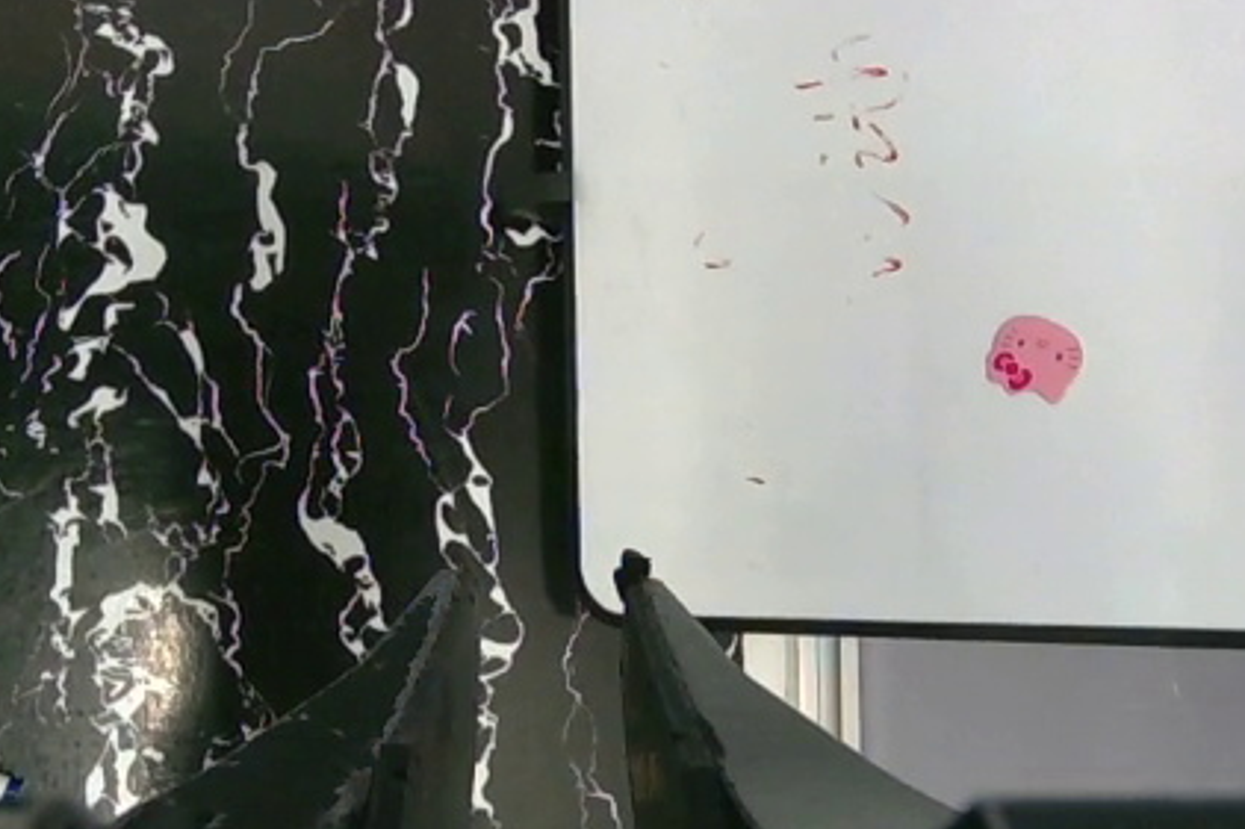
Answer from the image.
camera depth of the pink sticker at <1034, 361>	36.4cm
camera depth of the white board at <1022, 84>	37.1cm
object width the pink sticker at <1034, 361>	2.8cm
